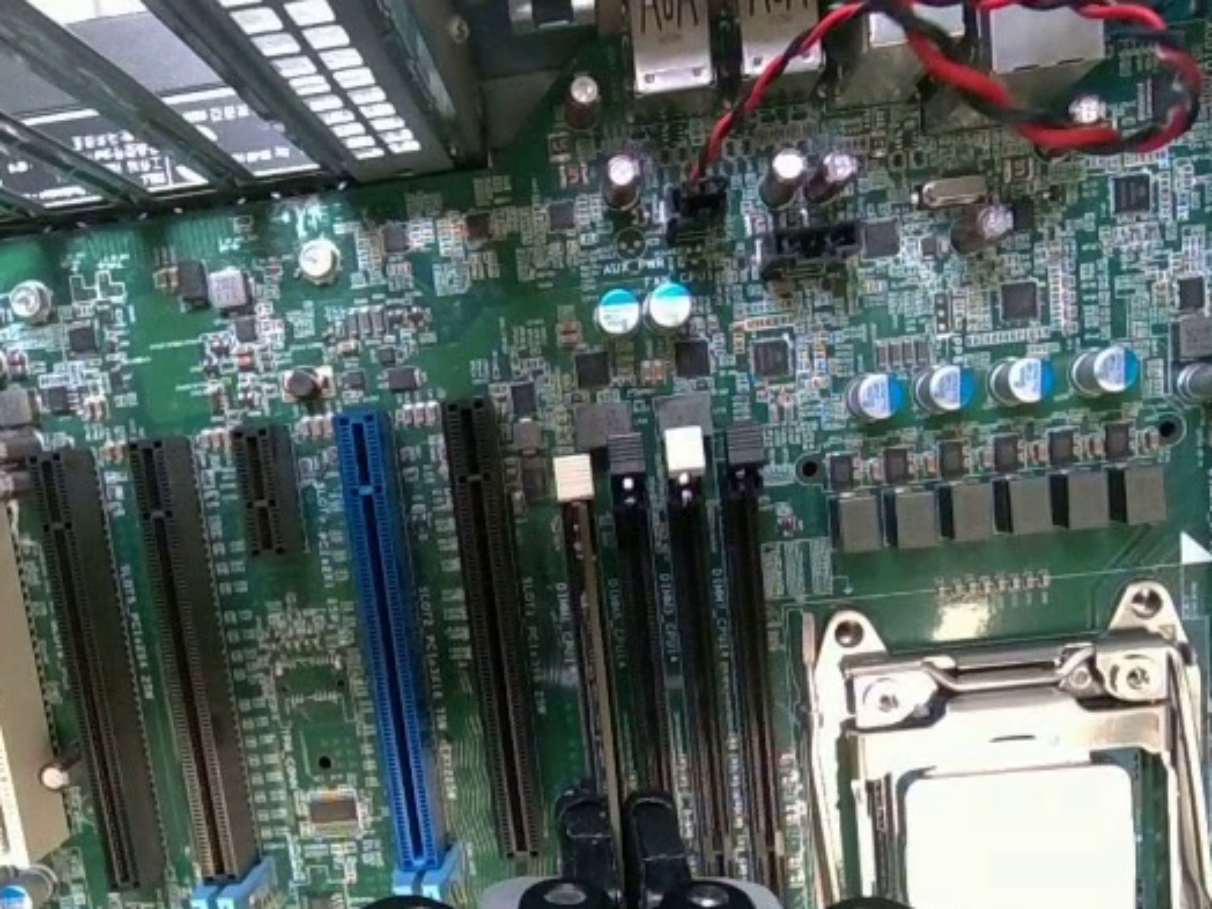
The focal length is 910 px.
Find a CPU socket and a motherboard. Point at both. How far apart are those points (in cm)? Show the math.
CPU socket: pixel (1007, 799), depth ≈ 17.2 cm
Motherboard: pixel (338, 697), depth ≈ 18.5 cm
Difference across the image ≈ 13.1 cm
Depth difference = 18.5 − 17.2 = 1.3 cm
Distance = √(difference across the image² + depth difference²) = √(13.1² + 1.3²) = 13.2 cm
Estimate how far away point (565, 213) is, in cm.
16.8
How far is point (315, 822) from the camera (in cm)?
18.9
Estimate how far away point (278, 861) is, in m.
0.190
